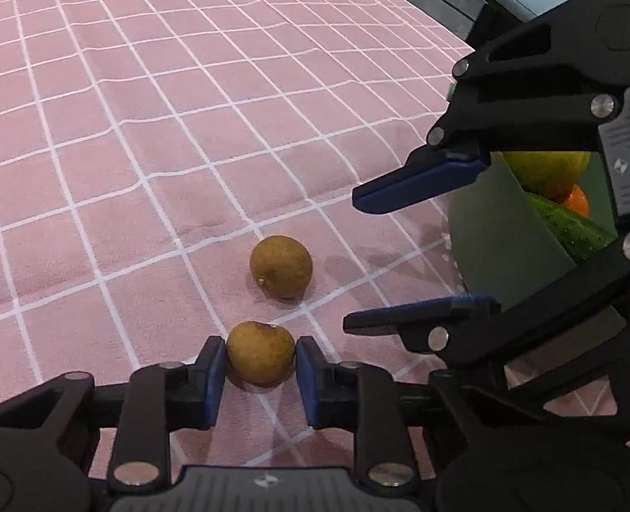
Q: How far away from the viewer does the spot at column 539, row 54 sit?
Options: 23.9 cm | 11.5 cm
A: 11.5 cm
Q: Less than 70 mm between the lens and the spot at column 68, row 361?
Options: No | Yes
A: No
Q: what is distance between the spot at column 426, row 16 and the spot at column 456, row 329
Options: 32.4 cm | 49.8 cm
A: 49.8 cm
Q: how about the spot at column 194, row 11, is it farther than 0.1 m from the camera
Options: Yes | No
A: Yes
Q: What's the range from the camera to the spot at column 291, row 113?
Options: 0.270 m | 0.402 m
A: 0.270 m
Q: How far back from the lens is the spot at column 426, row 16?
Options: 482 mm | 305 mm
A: 482 mm
